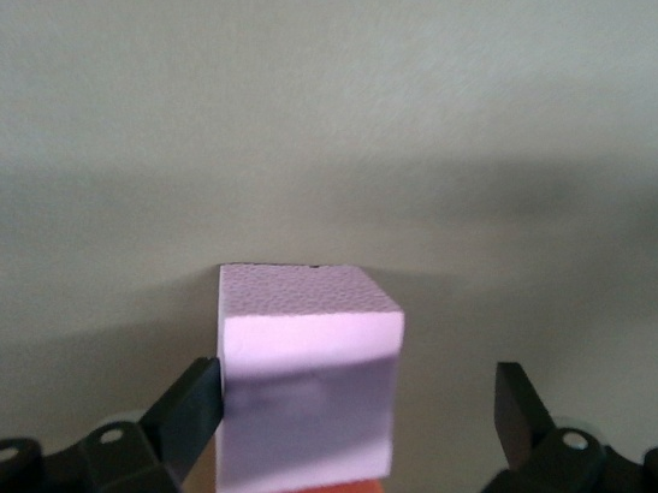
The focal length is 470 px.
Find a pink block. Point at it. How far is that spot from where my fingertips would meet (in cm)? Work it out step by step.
Where the fingertips would meet: pixel (359, 385), depth ≈ 16.4 cm
Pink block: pixel (310, 336), depth ≈ 14.8 cm
Forward = object depth − fingertip depth = 14.8 − 16.4 = -1.6 cm
Right of the fingertips ≈ -1.4 cm
Down from the fingertips ≈ -2.2 cm
Straight-line distance = √(forward² + right² + down²) = √((-1.6)² + (-1.4)² + (-2.2)²) = 3.1 cm
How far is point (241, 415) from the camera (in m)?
0.146
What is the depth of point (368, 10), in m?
0.198
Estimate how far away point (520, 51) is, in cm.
22.1
